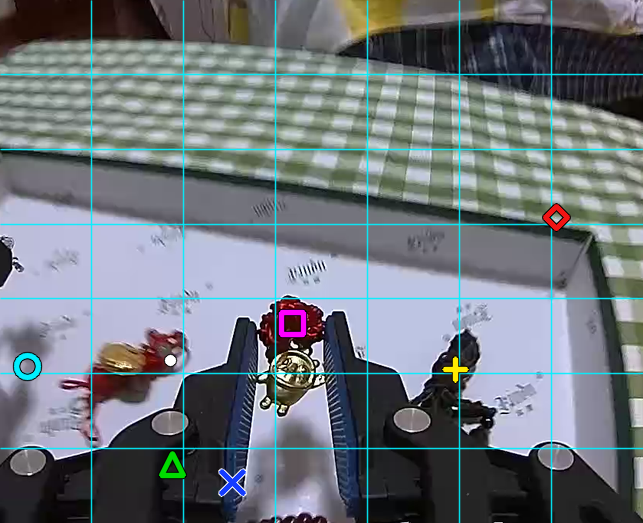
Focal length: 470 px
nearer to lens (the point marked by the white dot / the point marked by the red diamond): the point marked by the white dot
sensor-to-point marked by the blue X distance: 3in
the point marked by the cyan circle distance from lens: 7in
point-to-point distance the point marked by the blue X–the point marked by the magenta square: 2in
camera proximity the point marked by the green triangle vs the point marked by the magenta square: the point marked by the green triangle
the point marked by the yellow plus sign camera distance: 7in
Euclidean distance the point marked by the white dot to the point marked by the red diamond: 9in
